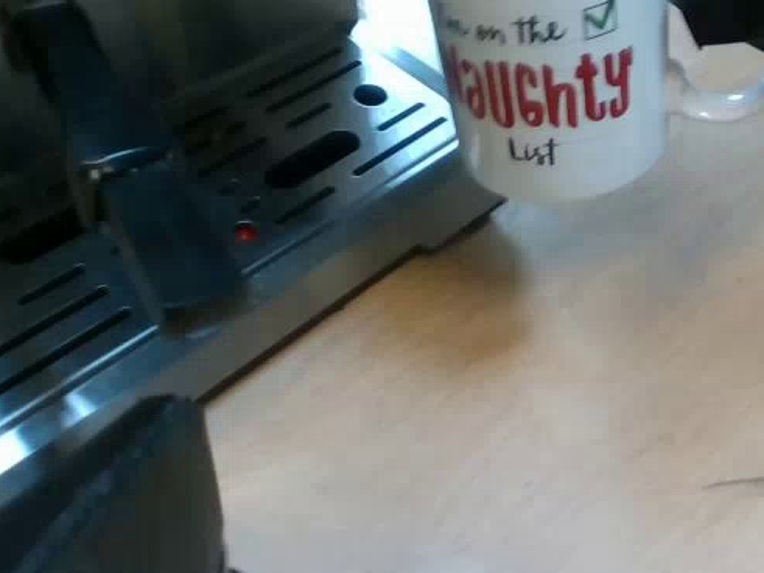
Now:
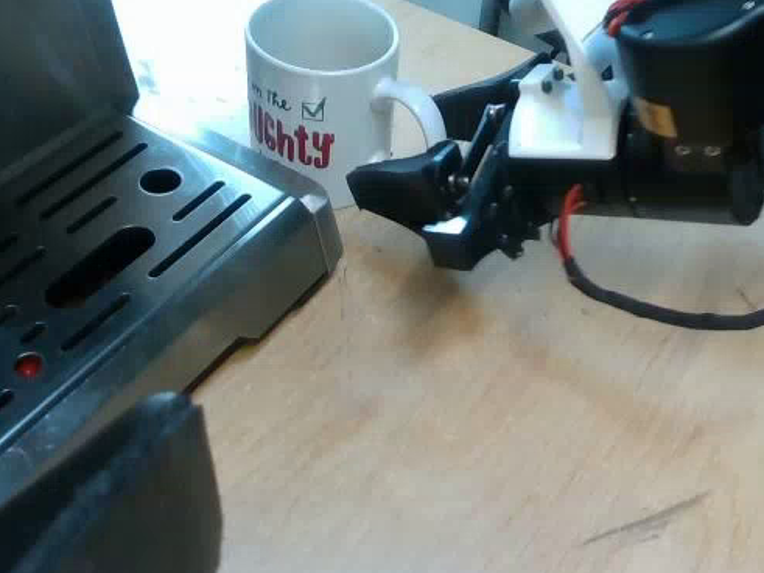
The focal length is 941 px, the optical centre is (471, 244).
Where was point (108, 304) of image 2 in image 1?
[315, 192]
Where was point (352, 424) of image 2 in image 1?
[506, 340]
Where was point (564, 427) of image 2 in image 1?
[704, 381]
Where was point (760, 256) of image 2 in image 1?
out of view
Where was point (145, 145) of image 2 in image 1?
[359, 62]
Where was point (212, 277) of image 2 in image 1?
[405, 185]
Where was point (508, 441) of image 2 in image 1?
[648, 383]
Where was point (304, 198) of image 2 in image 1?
hidden
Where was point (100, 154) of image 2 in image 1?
[320, 65]
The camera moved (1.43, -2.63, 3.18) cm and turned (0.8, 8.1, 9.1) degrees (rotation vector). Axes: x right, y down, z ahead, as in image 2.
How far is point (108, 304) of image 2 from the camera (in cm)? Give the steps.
Match in image 1: (315, 192)
Lens distortion: small
Corrected for the turn = (315, 192) rotated by (-0.8, -8.1, -9.1) degrees = (169, 241)
Disparity in y = 241 − 304 = -63 px
Pixels from centre = 241 − 244 = -3 px
Depth = (focal length × move down − pixels from centre × move ahead) ÷ disparity = (941 × (-2.63) − (-3) × 3.18) ÷ (-63) = (-2474.83 − (-9.54)) ÷ (-63) = -2465.29 ÷ (-63) = 39.1 cm
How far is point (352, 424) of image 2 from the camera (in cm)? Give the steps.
Match in image 1: (506, 340)
Lens distortion: small
Corrected for the turn = (506, 340) rotated by (-0.8, -8.1, -9.1) degrees = (389, 357)
Disparity in y = 357 − 424 = -67 px
Pixels from centre = 357 − 244 = 113 px
Depth = (focal length × move down − pixels from centre × move ahead) ÷ disparity = (941 × (-2.63) − 113 × 3.18) ÷ (-67) = (-2474.83 − 359.34) ÷ (-67) = -2834.17 ÷ (-67) = 42.3 cm
